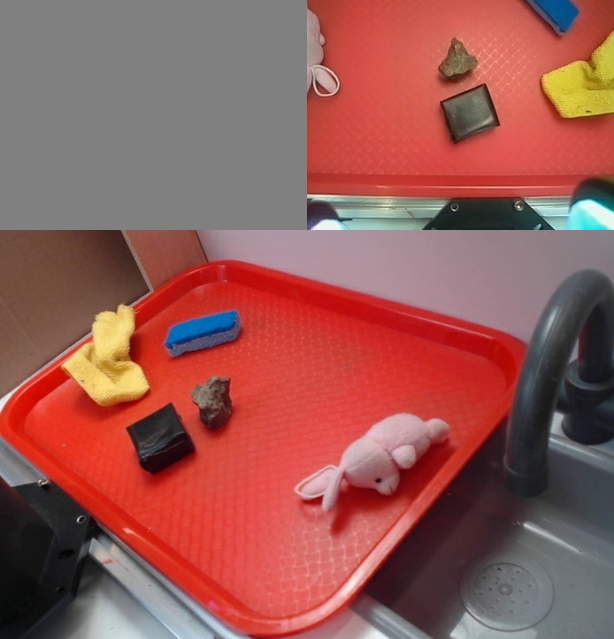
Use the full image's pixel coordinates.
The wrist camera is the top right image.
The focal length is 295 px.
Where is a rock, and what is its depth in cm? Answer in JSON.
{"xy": [457, 59], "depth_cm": 26.7}
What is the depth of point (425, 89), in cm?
29.1
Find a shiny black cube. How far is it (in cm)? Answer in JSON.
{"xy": [470, 113], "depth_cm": 27.3}
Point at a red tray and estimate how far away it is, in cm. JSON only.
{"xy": [414, 145], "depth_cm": 28.5}
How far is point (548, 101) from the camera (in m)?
0.291
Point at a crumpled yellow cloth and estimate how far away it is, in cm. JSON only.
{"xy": [602, 67], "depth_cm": 27.8}
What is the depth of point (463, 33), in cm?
29.7
